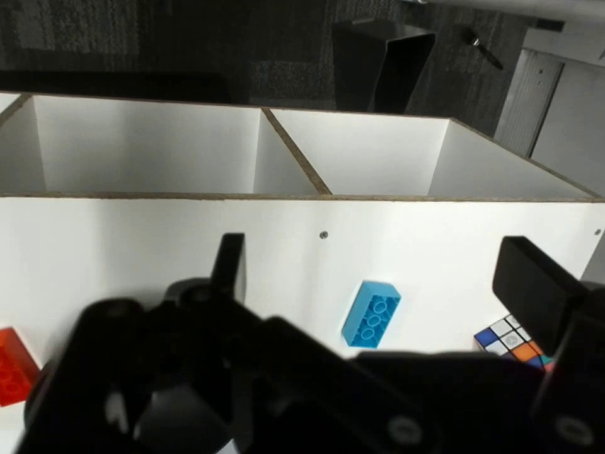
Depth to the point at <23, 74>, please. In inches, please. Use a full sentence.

Seen from the camera, the point at <23, 74> lies at a depth of 43.4 in.

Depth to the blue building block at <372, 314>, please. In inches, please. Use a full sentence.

Seen from the camera, the blue building block at <372, 314> lies at a depth of 17.8 in.

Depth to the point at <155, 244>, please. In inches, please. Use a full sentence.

Seen from the camera, the point at <155, 244> lies at a depth of 14.5 in.

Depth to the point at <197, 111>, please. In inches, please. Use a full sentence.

Seen from the camera, the point at <197, 111> lies at a depth of 26.0 in.

